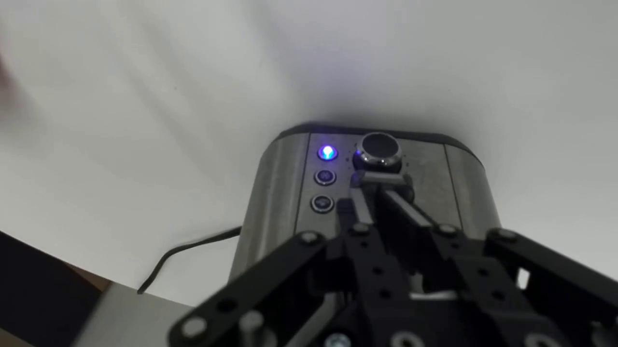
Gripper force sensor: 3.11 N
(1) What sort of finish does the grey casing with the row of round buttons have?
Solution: Brushed metal look
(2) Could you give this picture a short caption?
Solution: Robot gripper at a toaster's controls
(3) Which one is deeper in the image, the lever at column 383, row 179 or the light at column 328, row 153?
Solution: the light
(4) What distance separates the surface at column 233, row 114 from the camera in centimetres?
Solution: 24.5 cm
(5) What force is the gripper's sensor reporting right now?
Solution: The gripper's force sensor reads 3.11 N.
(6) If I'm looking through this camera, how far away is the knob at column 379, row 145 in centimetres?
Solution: 19.7 cm
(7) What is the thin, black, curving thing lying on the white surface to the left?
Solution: A power cord
